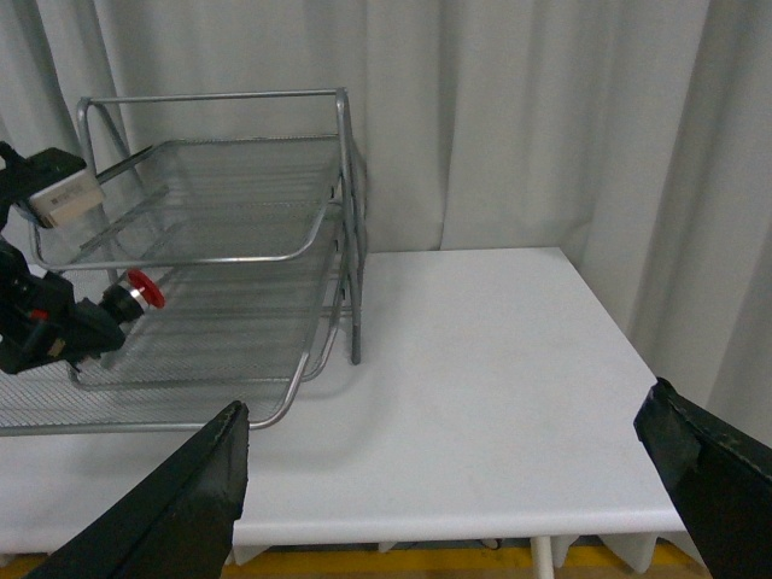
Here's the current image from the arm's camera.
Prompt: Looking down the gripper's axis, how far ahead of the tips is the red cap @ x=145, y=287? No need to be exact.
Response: 27 centimeters.

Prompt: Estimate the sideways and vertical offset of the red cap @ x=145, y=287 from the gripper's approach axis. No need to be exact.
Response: Left by 21 centimeters, down by 12 centimeters.

